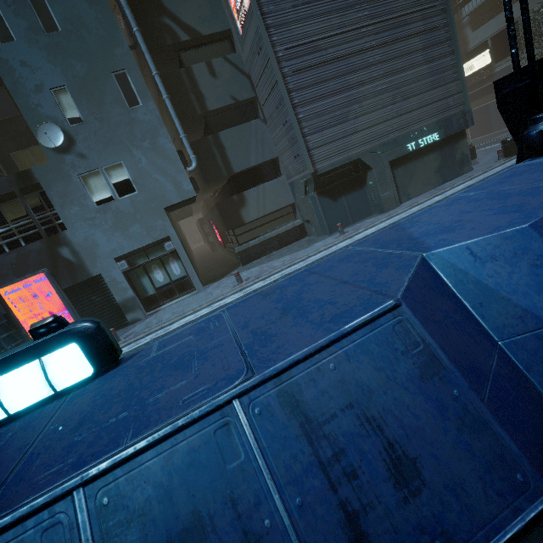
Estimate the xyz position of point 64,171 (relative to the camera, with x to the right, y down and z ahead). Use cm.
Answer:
(-792, -382, 1041)

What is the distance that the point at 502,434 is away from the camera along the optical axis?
113cm

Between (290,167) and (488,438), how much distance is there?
13618 mm

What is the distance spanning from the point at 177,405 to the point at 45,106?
13.5m

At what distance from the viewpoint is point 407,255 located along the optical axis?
185 centimetres

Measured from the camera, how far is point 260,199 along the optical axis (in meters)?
14.2

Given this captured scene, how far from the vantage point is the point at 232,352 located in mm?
1527

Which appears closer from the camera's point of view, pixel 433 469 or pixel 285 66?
pixel 433 469

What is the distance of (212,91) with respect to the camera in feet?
42.2

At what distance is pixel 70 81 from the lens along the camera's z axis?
33.1 ft

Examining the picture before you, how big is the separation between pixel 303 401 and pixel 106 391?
128cm

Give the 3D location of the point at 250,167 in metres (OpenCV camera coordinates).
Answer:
(-1.08, -5.40, 14.12)

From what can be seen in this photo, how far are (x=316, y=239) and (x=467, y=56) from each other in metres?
32.5

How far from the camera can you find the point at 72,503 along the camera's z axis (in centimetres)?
102

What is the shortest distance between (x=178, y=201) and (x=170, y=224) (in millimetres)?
1041

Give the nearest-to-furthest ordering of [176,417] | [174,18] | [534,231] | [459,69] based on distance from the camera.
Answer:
1. [176,417]
2. [534,231]
3. [174,18]
4. [459,69]

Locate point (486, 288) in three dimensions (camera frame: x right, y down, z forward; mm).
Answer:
(1273, 103, 1607)

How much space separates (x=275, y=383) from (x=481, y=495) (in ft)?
2.90

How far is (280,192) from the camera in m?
14.5

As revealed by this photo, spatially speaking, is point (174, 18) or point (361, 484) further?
point (174, 18)

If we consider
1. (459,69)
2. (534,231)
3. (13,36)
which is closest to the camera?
(534,231)

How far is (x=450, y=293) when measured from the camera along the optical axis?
64.4 inches

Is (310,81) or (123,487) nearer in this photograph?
(123,487)
